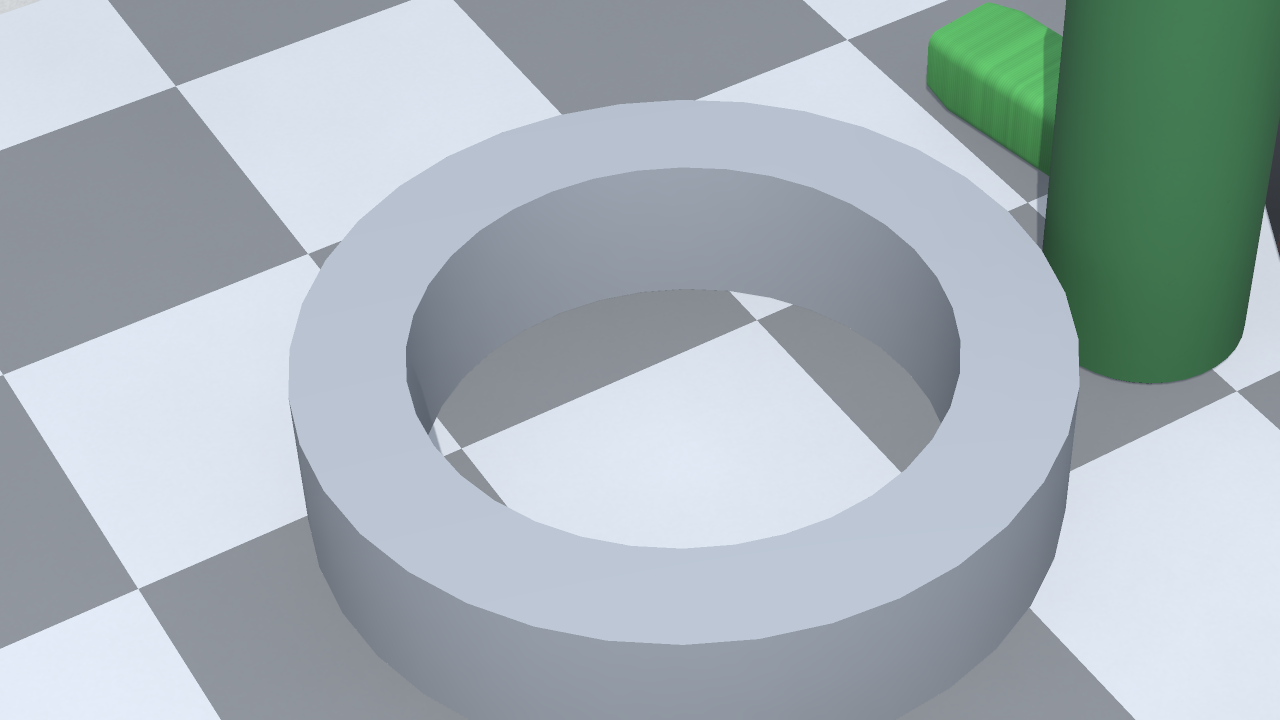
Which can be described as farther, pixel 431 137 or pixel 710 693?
pixel 431 137

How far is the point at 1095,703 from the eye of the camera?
14.24 inches

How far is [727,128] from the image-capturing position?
1.353 ft

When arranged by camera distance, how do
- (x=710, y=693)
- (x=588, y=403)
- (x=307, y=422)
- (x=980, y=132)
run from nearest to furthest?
(x=710, y=693)
(x=307, y=422)
(x=588, y=403)
(x=980, y=132)

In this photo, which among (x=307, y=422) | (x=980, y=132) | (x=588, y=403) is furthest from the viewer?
(x=980, y=132)

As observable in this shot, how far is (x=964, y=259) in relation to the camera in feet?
1.278

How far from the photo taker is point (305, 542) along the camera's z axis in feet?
1.268

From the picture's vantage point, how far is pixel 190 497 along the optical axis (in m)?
0.393

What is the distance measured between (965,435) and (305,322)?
0.304ft

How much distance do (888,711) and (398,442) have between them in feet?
0.241

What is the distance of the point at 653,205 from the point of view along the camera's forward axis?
0.411 m

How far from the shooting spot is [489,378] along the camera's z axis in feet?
1.344

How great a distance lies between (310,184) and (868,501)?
0.422ft

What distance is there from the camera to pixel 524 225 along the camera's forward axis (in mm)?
404

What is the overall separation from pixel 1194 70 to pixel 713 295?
89 millimetres

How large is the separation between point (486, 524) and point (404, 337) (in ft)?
0.124

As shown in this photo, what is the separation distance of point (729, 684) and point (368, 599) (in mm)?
51

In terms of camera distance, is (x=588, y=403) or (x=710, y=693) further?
(x=588, y=403)

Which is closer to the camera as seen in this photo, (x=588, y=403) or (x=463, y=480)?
(x=463, y=480)

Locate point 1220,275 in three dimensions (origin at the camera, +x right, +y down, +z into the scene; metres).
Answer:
(0.082, -0.012, 0.392)

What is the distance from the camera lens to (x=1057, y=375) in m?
0.372

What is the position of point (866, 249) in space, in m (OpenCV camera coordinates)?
(0.033, -0.016, 0.402)

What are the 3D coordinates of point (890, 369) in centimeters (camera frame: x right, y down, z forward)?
(3.7, 0.1, 40.9)
